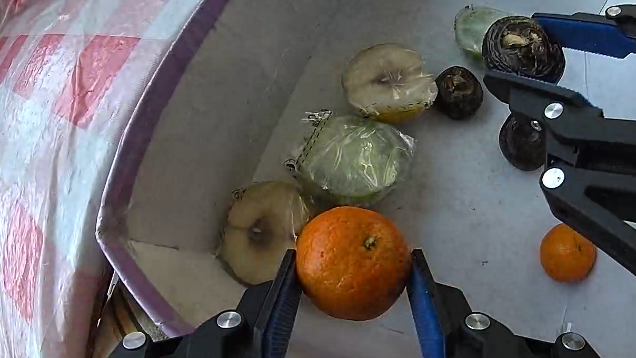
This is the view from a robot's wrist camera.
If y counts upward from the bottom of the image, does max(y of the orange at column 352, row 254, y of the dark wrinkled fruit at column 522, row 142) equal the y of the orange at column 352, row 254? No.
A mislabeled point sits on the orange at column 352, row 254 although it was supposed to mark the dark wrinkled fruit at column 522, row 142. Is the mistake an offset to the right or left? Left.
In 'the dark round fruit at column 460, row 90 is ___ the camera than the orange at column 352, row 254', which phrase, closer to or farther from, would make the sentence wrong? Closer to.
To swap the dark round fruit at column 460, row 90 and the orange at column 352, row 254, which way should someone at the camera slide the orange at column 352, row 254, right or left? Right.
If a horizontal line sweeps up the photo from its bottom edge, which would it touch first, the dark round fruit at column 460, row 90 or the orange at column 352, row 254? The orange.
